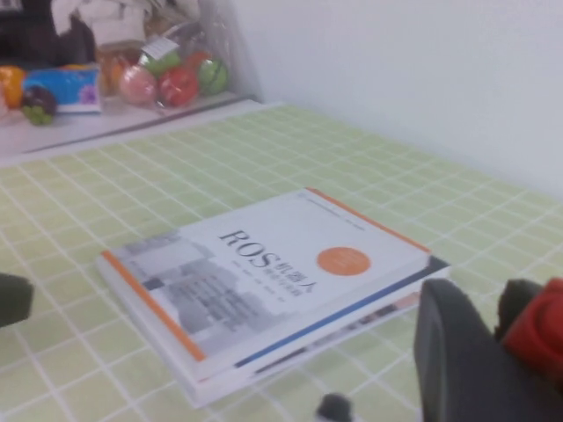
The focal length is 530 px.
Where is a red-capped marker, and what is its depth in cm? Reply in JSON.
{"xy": [534, 338], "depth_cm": 10.3}
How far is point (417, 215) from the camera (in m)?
0.682
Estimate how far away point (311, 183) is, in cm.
76.3
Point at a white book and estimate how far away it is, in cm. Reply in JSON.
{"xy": [243, 286], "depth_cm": 46.8}
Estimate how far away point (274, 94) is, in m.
1.148
